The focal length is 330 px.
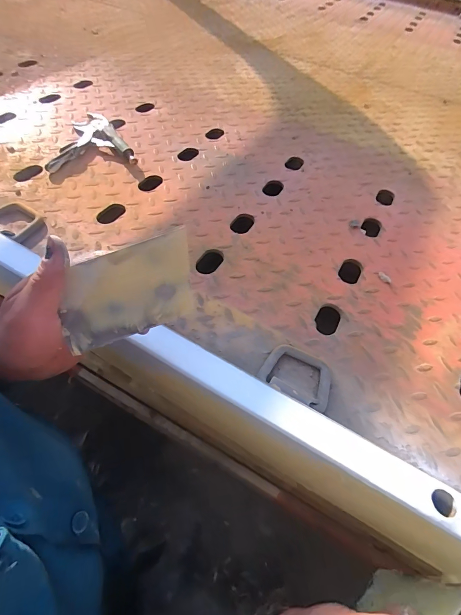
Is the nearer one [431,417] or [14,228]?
[431,417]

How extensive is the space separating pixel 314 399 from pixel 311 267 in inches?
9.01

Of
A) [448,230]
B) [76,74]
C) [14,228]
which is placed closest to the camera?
[14,228]

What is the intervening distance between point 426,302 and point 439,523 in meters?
0.317

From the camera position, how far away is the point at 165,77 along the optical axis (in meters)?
0.924

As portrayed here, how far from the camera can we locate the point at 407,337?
474 mm

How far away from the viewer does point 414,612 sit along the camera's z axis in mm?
316

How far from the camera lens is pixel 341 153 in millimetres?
752

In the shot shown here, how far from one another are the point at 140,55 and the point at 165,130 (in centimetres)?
44.8

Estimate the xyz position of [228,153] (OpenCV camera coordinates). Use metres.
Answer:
(-0.005, -0.332, 0.714)

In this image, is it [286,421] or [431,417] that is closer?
[286,421]

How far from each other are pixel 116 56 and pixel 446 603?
1.319 metres

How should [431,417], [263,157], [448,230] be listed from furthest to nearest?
[263,157] → [448,230] → [431,417]

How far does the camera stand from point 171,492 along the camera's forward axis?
1.416 metres

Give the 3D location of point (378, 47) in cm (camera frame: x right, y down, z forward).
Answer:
(53.6, -94.2, 121.3)

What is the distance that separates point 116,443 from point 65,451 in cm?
129.6

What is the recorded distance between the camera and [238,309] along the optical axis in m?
0.470

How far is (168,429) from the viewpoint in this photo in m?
1.108

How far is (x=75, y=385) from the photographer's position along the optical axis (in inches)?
58.14

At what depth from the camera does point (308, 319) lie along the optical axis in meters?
0.471

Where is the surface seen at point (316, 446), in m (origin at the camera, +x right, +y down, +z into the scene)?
(0.083, 0.134, 0.323)

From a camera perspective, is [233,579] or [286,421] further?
[233,579]

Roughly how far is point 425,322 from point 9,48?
4.443 feet
